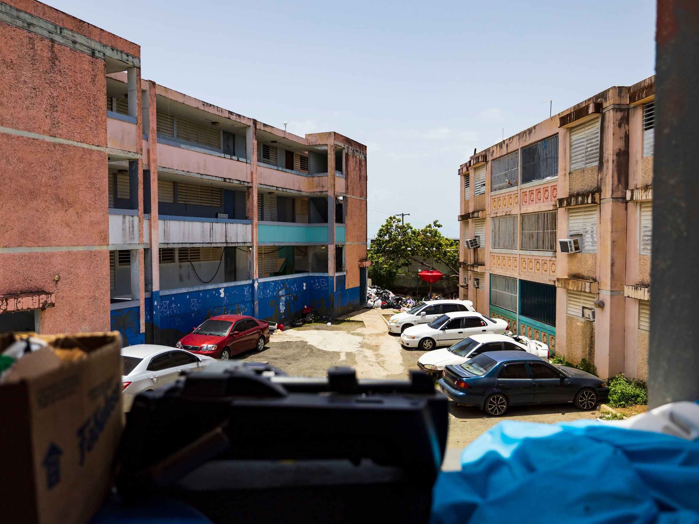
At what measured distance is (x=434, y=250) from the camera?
3147 cm

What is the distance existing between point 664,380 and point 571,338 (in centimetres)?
1328

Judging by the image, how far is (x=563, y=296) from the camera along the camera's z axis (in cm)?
1532

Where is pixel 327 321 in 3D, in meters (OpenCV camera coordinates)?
(-1.13, 3.07, 23.87)

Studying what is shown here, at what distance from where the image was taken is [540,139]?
16.7 metres

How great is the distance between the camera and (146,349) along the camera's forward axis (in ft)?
34.1

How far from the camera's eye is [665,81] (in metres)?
2.78

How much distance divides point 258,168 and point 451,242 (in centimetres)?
1609

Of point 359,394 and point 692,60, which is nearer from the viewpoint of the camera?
point 359,394

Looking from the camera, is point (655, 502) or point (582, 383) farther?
point (582, 383)

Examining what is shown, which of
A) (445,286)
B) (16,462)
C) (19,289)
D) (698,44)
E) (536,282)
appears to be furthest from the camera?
(445,286)

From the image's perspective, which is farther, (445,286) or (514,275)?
(445,286)

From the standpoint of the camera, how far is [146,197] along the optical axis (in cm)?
1539

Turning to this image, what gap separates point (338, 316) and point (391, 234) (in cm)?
916

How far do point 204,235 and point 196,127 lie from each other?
5.23 meters

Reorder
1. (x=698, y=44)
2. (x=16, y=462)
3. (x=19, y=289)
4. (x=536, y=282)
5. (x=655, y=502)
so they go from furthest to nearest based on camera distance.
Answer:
(x=536, y=282) > (x=19, y=289) > (x=698, y=44) > (x=655, y=502) > (x=16, y=462)

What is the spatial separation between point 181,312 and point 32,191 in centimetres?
698

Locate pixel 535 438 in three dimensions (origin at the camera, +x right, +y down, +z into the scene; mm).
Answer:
(932, 885, 2323)

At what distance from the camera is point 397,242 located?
31611 millimetres

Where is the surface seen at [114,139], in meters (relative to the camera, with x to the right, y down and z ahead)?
(-6.77, -3.54, 13.38)

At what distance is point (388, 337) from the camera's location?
19766 millimetres

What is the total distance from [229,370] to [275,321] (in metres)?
20.6

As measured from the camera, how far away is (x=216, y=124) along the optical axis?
20388 millimetres
